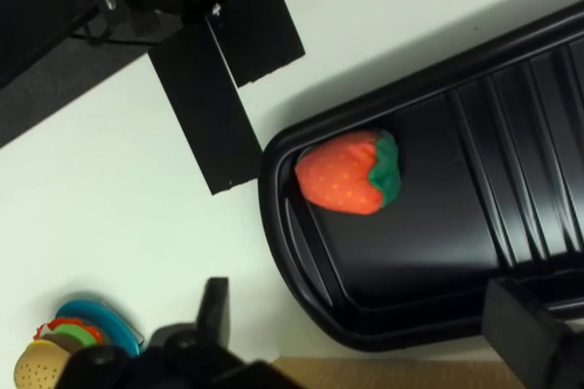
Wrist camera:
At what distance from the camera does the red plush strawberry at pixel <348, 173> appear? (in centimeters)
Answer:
It's about 24.7 centimeters away.
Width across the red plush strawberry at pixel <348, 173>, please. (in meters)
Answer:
0.056 meters or so.
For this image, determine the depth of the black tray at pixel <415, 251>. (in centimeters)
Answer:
29.9 centimeters from the camera.
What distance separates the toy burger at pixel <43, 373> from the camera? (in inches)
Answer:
Its depth is about 15.0 inches.
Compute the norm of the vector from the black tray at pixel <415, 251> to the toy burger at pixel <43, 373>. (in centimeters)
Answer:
Close to 30.4 centimeters.
